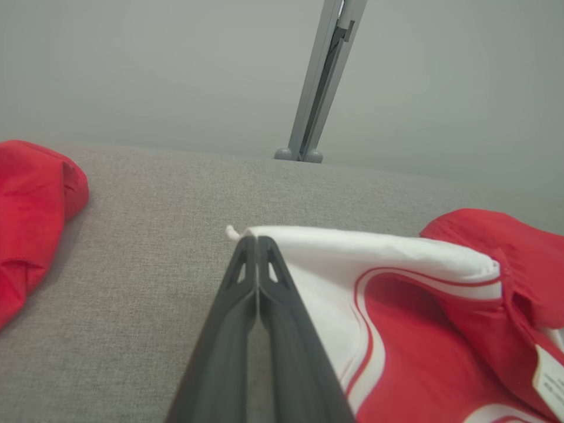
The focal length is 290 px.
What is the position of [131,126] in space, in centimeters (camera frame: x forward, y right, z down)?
(60.6, -32.4, -18.5)

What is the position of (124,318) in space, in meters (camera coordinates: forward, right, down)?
(0.176, -0.102, 0.069)

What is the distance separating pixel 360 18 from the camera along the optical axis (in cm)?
53.5

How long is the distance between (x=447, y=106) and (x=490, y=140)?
16.3cm

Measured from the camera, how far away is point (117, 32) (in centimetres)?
49.3

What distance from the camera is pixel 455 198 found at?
0.398 m

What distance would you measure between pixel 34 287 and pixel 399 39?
661 millimetres

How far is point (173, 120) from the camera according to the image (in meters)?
0.610

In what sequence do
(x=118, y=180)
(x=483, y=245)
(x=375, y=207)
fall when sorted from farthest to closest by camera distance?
1. (x=375, y=207)
2. (x=118, y=180)
3. (x=483, y=245)

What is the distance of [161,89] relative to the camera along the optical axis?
56.5 centimetres

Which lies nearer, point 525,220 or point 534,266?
point 534,266

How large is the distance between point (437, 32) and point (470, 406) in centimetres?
62.2

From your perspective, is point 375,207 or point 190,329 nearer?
point 190,329

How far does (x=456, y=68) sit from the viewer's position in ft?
1.991

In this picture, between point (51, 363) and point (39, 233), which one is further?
point (39, 233)

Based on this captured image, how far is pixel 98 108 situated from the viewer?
573 mm

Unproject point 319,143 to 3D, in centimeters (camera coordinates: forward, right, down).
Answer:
(69.8, 8.8, -16.1)

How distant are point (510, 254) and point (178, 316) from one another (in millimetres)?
225

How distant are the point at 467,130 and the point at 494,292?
0.665 m

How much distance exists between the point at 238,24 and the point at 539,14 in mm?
558

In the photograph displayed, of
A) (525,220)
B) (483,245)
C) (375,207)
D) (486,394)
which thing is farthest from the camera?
(525,220)

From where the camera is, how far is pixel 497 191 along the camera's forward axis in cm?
45.7

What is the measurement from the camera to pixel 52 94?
1.783ft
